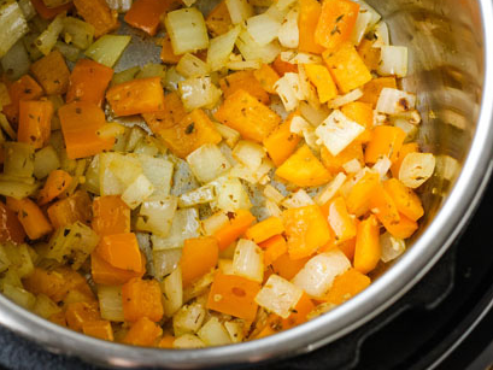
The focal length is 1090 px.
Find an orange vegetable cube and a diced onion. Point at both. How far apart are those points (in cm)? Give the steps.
Orange vegetable cube: at (247, 116), depth ≈ 44.4 cm
Diced onion: at (322, 272), depth ≈ 41.9 cm
Gap in the image plane ≈ 6.6 cm
Depth gap = 44.4 − 41.9 = 2.5 cm
Total distance = √(gap in the image plane² + depth gap²) = √(6.6² + 2.5²) = 7.1 cm
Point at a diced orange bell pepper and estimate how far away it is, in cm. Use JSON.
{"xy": [136, 97], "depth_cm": 45.0}
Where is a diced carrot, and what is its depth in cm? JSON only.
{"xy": [56, 282], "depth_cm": 42.1}
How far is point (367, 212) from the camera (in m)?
0.433
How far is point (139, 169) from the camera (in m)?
0.446
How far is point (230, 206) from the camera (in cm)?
44.0
